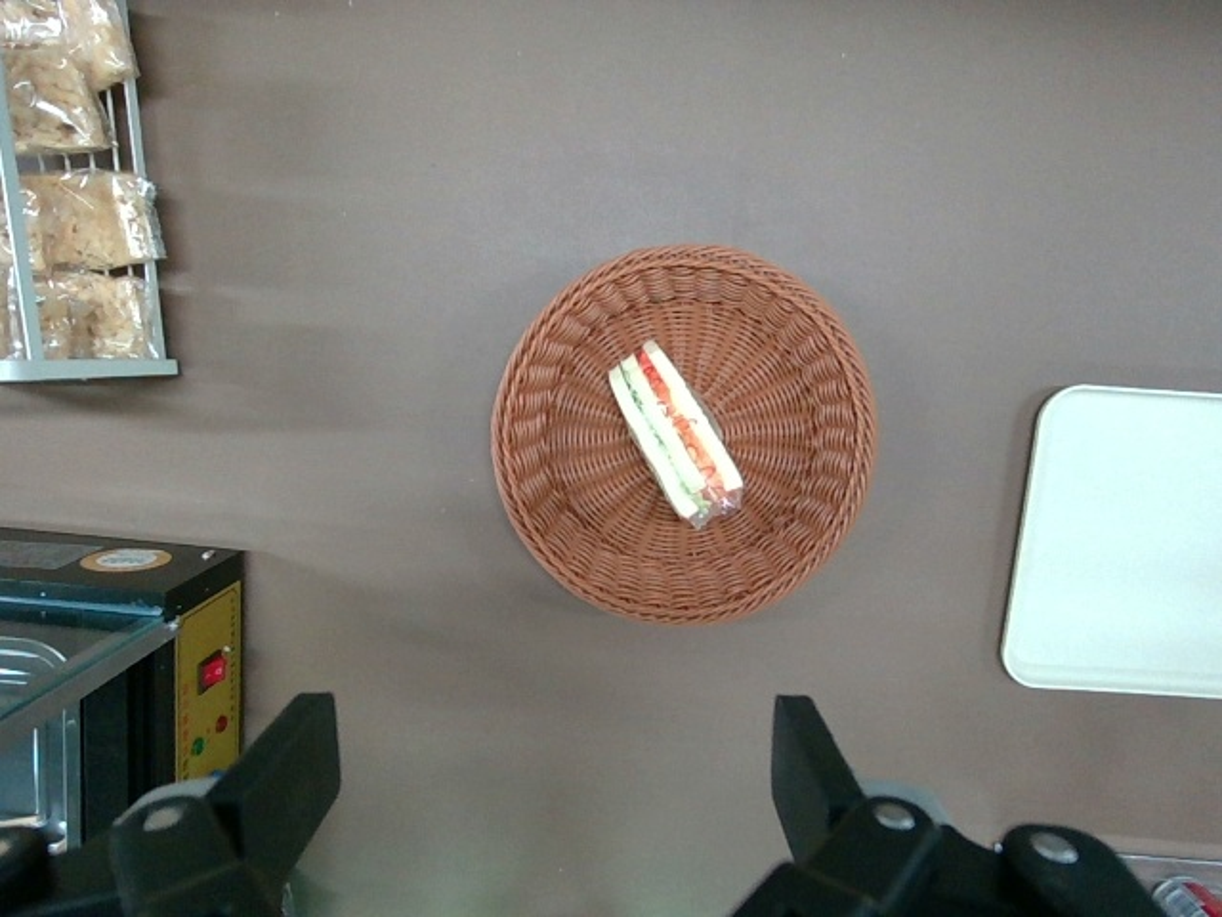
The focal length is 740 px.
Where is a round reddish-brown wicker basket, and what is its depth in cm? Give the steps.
Location: (556, 497)
Edges: (491, 434), (875, 434)
Apparent size = 875 − 491 = 384 px
Real size ≈ 29.3 cm
Depth = focal length × real size ÷ apparent size = 740 × 29.3 ÷ 384 = 56.5 cm
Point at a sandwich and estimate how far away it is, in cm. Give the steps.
Location: (673, 434)
Edges: (642, 451), (708, 415)
Apparent size = √((708 − 642)² + (451 − 415)²) = 75 px
Real size ≈ 5.3 cm
Depth = focal length × real size ÷ apparent size = 740 × 5.3 ÷ 75 = 52.3 cm
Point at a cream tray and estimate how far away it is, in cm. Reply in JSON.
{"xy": [1125, 535], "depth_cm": 63.3}
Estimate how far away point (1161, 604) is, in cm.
64.2
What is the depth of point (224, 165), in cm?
59.2
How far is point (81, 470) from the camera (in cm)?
63.2
